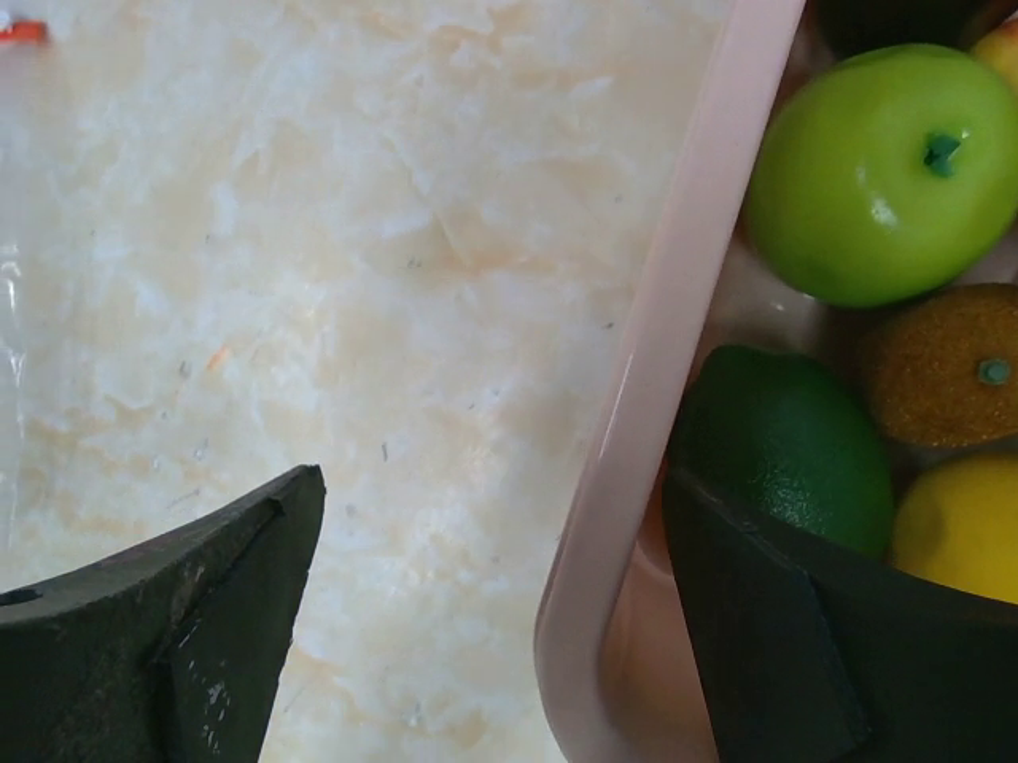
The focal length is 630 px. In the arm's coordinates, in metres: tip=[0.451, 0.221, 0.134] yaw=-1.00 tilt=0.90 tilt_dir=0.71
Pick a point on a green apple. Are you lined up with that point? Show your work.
Green apple: pixel (885, 178)
Where the gripper would land if lowered straight down: (543, 438)
Gap right in the image ≈ 0.100 m
Gap up in the image ≈ 0.076 m
Image right, in the arm's axes = (cos(yaw), sin(yaw)) = (cos(-1.00), sin(-1.00)) = (0.540, -0.841)
Image up, in the arm's axes = (-sin(yaw), cos(yaw)) = (0.841, 0.540)
Move = gap right × image right + gap up × image up = 0.100 × (0.540, -0.841) + 0.076 × (0.841, 0.540) = (0.118, -0.043) m
New position = tip + move = (0.451, 0.221) + (0.118, -0.043) = (0.569, 0.178) m
Length of the move = √(0.118² + (-0.043)²) = 0.126 m
Lined up (within 0.02 m)? 0.126 ≥ 0.02, so no
